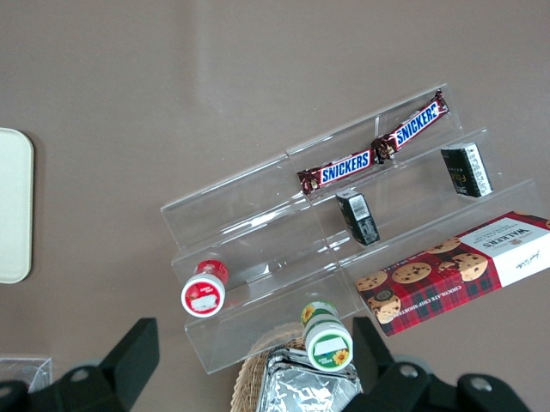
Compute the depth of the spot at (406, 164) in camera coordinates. 57.8 cm
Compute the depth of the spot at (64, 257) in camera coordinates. 56.7 cm
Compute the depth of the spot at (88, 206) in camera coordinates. 55.8 cm
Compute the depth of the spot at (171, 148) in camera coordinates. 55.4 cm
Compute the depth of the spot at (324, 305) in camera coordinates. 38.0 cm
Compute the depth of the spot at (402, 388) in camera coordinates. 9.2 cm
